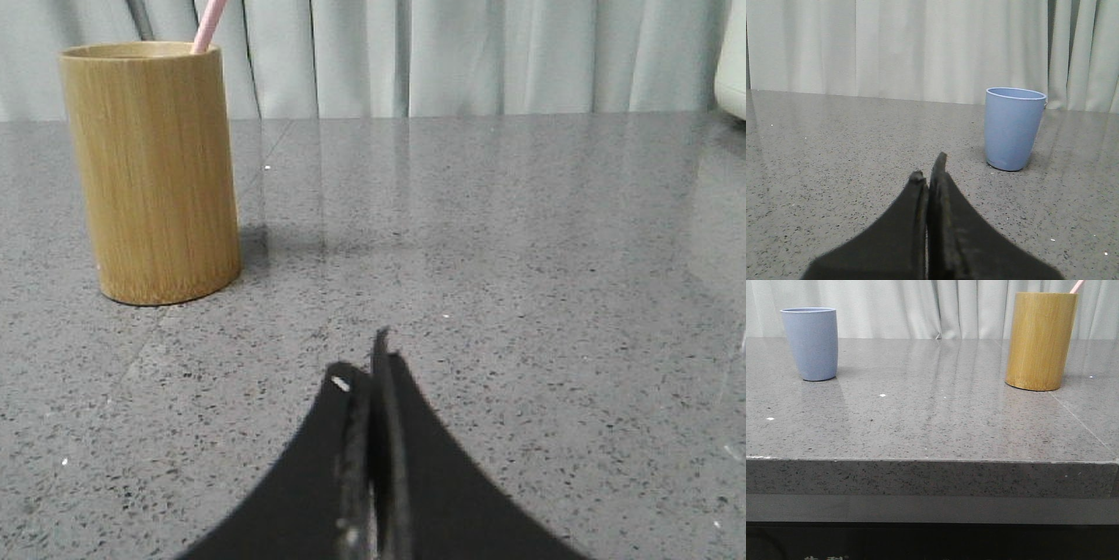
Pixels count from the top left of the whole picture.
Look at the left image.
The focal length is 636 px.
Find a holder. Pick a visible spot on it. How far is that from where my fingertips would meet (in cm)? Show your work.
Where the fingertips would meet: at (372, 408), depth ≈ 11.7 cm
Holder: at (153, 171), depth ≈ 31.8 cm
Ahead = object depth - fingertip depth = 31.8 - 11.7 = 20.1 cm
Right of the fingertips ≈ -10.4 cm
Down from the fingertips ≈ -6.3 cm
Distance = √(ahead² + right² + down²) = √(20.1² + (-10.4)² + (-6.3)²) = 23.5 cm
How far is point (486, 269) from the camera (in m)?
0.377
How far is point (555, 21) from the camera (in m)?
0.703
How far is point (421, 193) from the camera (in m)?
0.507
